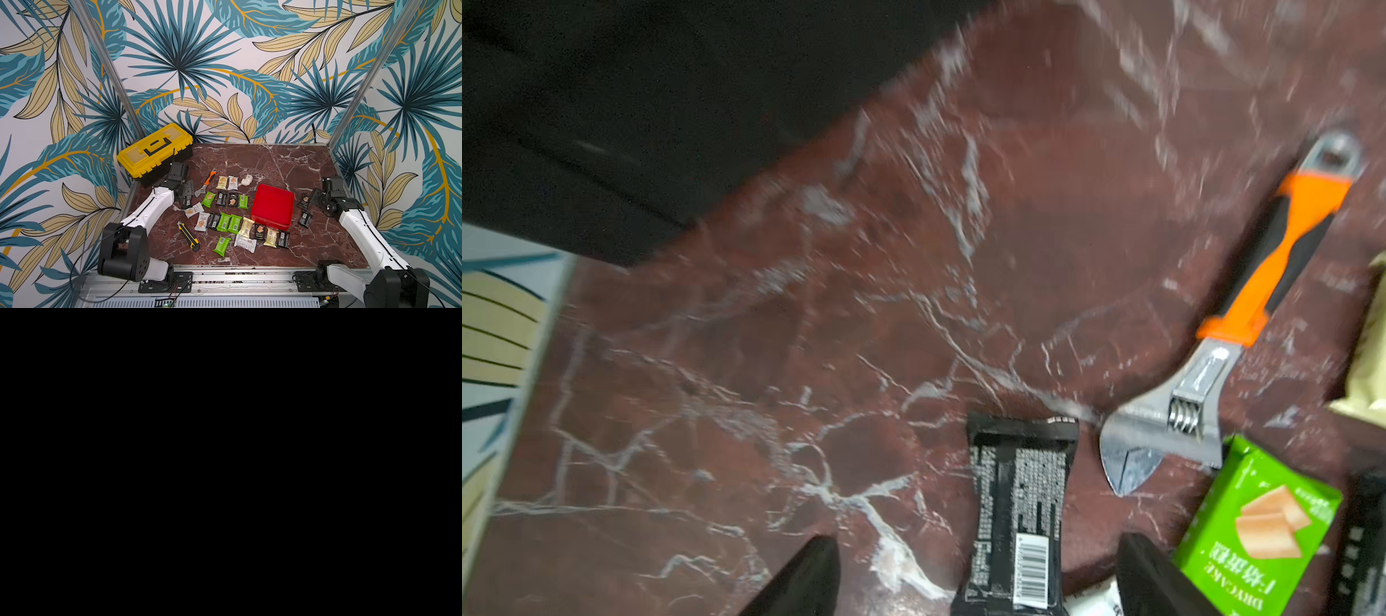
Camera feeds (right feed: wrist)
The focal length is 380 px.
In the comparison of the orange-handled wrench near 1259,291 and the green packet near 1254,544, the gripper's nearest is the green packet.
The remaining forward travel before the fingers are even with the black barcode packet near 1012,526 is 5.6 cm.
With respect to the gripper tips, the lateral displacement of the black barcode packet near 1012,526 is 1.7 cm right.
